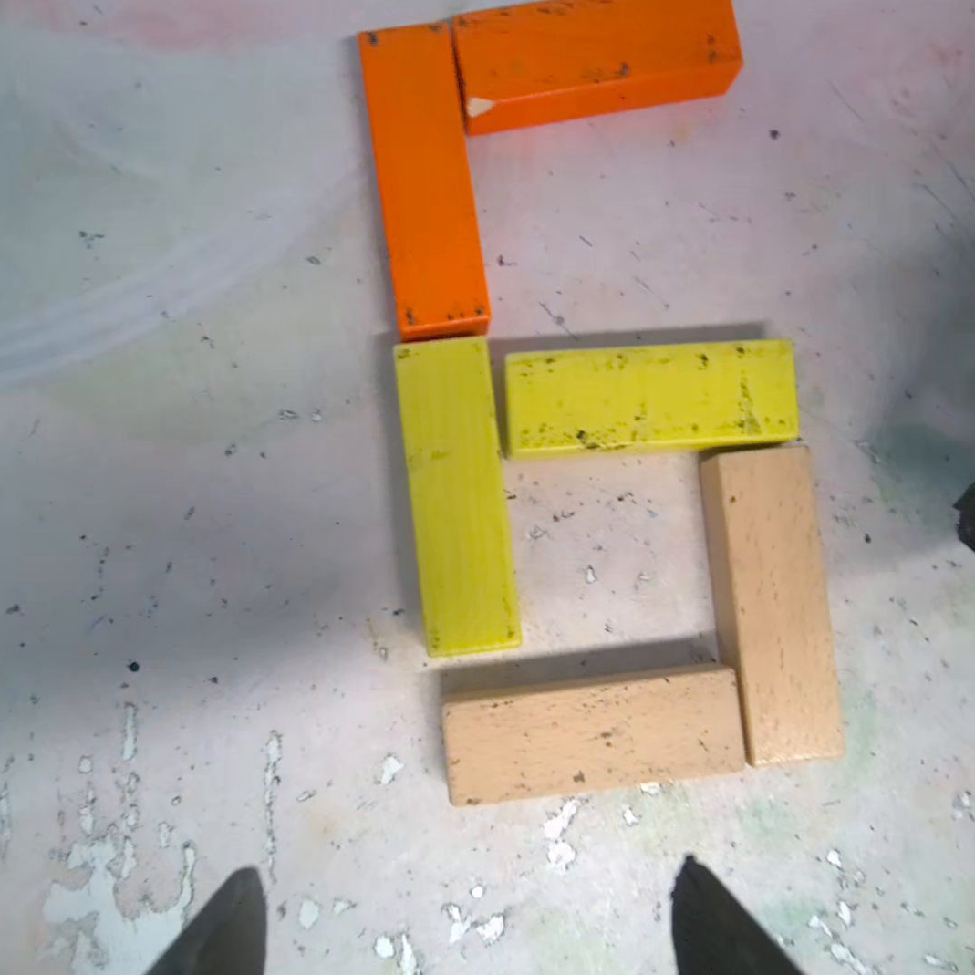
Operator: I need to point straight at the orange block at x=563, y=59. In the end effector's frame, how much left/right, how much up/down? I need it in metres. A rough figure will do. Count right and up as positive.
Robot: (+0.03, +0.12)
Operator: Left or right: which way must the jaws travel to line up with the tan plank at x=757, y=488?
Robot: right
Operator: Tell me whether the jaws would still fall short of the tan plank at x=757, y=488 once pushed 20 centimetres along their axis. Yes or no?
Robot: No.
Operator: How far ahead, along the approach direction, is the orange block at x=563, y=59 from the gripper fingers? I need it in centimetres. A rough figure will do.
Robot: 17
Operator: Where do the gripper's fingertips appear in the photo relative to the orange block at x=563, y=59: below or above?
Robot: Below.
